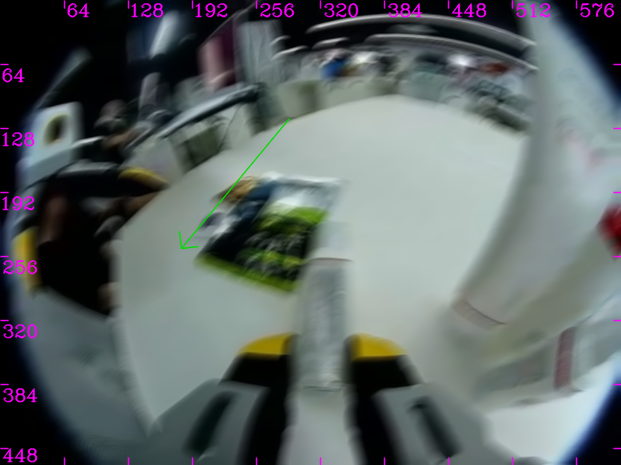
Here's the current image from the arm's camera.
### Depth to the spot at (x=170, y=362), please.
12 centimetres

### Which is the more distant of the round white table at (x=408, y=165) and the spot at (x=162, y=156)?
the spot at (x=162, y=156)

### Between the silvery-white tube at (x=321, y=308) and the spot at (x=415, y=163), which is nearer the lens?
the silvery-white tube at (x=321, y=308)

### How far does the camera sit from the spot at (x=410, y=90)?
114 centimetres

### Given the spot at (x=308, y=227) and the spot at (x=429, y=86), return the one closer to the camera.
the spot at (x=308, y=227)

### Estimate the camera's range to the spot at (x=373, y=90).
185 centimetres

